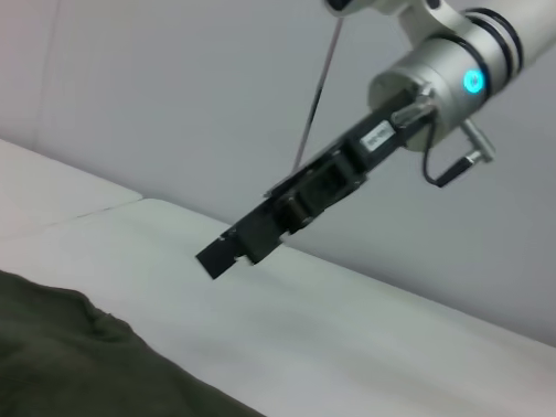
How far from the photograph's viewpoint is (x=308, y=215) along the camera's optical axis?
422 mm

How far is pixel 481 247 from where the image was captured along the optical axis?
819mm

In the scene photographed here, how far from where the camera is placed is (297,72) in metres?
0.84

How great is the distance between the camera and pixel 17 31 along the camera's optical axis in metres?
0.94

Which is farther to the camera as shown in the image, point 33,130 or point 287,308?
point 33,130

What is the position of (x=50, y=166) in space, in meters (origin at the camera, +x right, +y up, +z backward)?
(-0.313, 0.058, -0.915)

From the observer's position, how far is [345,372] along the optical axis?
57.0cm

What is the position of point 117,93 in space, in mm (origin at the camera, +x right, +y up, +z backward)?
(-219, 158, -913)

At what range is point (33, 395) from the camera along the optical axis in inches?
15.65

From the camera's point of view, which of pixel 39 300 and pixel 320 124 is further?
pixel 320 124

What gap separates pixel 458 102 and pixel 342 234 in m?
0.42

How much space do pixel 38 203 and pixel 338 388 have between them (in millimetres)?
414

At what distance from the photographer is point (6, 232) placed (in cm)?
64.6

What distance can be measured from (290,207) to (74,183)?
52.5cm

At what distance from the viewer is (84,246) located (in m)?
0.67

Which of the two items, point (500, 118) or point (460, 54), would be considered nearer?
point (460, 54)

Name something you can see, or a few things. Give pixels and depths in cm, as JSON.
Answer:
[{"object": "pale wall", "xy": [177, 59], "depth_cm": 88.0}, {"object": "shirt", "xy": [43, 398], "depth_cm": 39.7}]

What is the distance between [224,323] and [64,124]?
488mm
